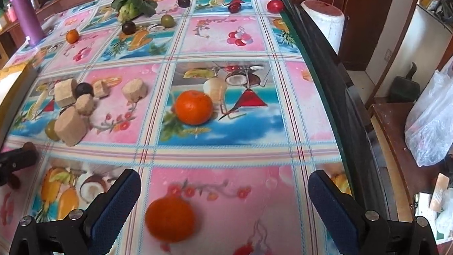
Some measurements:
Query: What's the orange seen at x=193, y=106's width (centimetres)? Answer in a sentence.
Result: For the orange seen at x=193, y=106, the width is 4 centimetres.
Query: Find the distance between the orange seen at x=193, y=106 and the camera. Measure in centimetres. Answer in a sentence.
Result: The camera is separated from the orange seen at x=193, y=106 by 18 centimetres.
